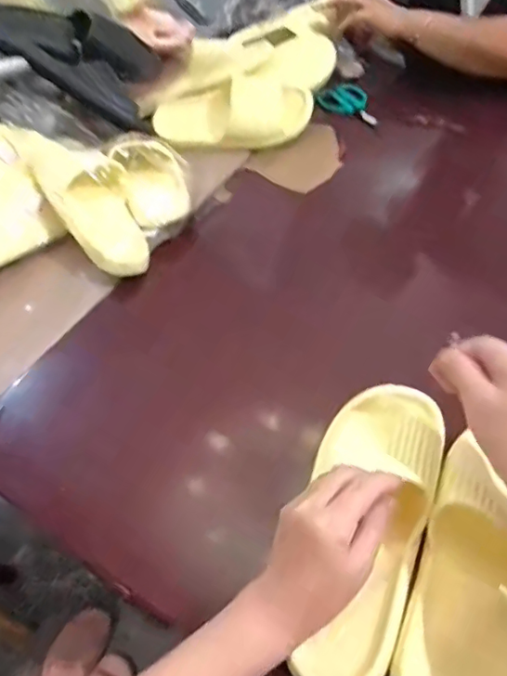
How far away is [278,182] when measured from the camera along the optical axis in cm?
82.4

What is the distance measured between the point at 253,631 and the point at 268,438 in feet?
3.590

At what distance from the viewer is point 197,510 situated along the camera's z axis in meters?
1.322

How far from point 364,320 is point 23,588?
38.70 inches

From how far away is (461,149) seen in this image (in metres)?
0.881

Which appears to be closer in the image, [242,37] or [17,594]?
[242,37]

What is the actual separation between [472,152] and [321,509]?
0.735m

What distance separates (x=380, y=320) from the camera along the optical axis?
1.133 m

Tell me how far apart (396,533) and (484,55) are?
2.792ft

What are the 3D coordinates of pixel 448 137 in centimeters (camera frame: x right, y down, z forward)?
(32.7, -33.7, 88.7)

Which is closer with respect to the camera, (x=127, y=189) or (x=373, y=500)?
(x=373, y=500)

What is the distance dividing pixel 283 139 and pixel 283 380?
0.638 m

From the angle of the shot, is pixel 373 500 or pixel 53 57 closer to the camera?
pixel 373 500

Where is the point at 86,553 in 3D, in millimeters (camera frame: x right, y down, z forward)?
(-386, 500, 1222)

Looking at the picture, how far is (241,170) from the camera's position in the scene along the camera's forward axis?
87.7cm

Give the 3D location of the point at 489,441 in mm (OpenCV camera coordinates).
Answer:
(168, 74, 375)

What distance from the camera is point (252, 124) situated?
2.767ft

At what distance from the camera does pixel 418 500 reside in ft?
1.403

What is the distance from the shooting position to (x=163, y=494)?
129.1cm

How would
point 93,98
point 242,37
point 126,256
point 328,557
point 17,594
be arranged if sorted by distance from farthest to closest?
point 17,594 > point 242,37 > point 93,98 > point 126,256 > point 328,557

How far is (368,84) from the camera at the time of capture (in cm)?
101.7

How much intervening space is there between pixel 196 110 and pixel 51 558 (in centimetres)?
103.3

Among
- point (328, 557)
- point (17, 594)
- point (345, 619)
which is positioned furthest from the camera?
point (17, 594)
